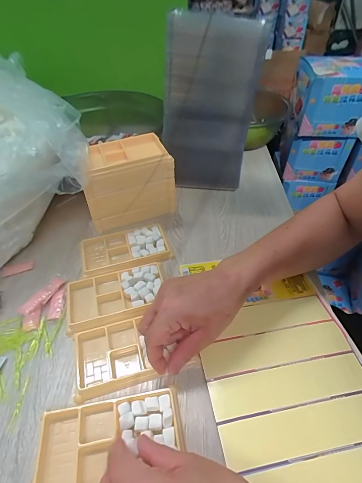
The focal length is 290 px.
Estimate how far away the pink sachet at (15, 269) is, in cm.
42.0
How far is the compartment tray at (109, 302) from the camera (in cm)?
38.2
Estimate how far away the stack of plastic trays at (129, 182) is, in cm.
46.9
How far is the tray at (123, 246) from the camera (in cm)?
43.5
